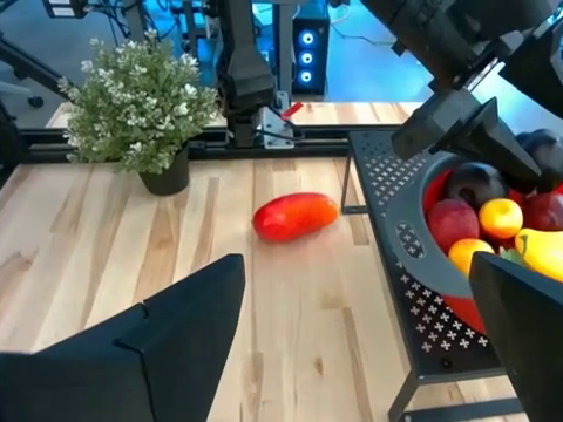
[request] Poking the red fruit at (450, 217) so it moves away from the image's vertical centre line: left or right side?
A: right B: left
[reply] B
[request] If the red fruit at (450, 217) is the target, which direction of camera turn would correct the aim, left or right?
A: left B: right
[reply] B
